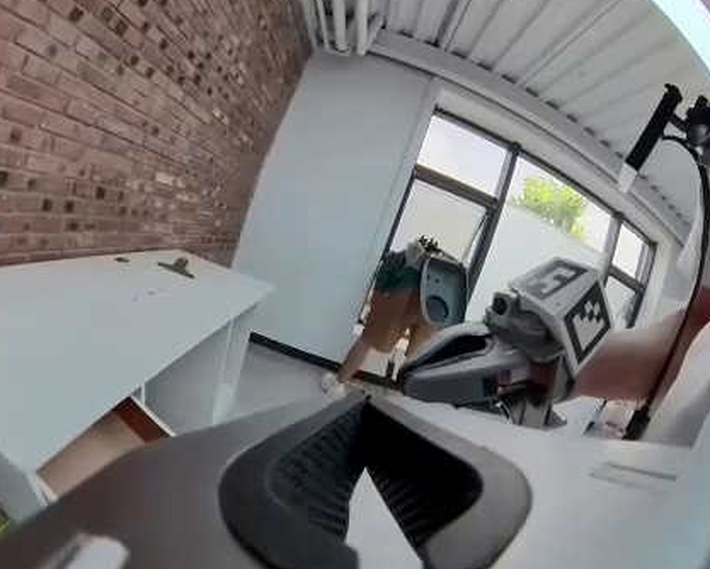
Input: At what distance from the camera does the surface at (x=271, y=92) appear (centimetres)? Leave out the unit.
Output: 148.8
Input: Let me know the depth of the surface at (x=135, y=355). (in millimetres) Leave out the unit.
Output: 430
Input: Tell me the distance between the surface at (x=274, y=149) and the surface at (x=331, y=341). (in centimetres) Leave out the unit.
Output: 168.2
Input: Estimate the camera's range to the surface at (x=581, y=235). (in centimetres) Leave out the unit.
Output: 227.7
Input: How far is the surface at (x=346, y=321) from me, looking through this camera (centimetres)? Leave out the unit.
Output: 214.9
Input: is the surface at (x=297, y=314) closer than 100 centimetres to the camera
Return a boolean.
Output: False
